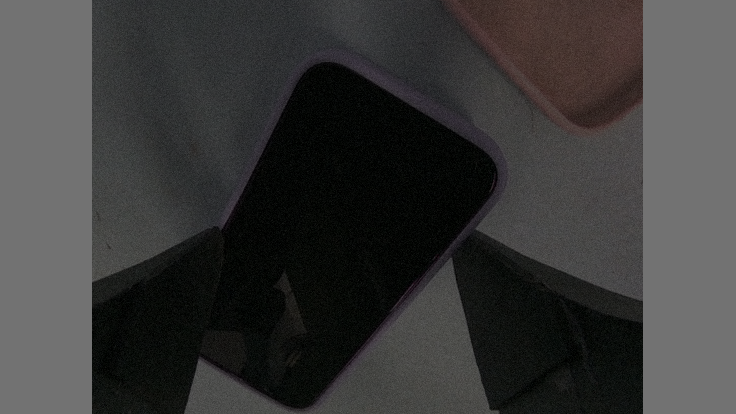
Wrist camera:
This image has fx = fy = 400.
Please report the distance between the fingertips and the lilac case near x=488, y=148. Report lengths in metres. It measures 0.062 metres.
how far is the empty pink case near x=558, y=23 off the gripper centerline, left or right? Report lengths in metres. I'd say 0.068 metres right.
